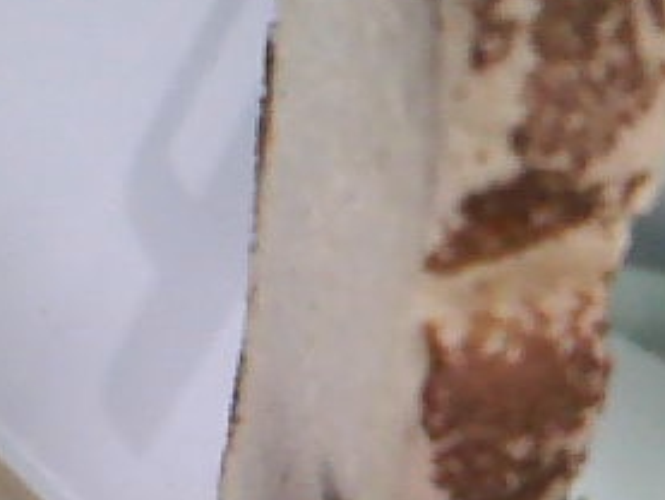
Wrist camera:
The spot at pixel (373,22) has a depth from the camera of 9.6 centimetres.
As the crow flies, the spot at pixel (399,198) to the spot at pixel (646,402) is 24.3 centimetres.
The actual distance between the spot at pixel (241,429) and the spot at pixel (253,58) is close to 29.3 centimetres.
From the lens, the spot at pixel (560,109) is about 7.5 centimetres away.
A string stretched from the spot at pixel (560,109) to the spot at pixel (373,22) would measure 2.5 centimetres.
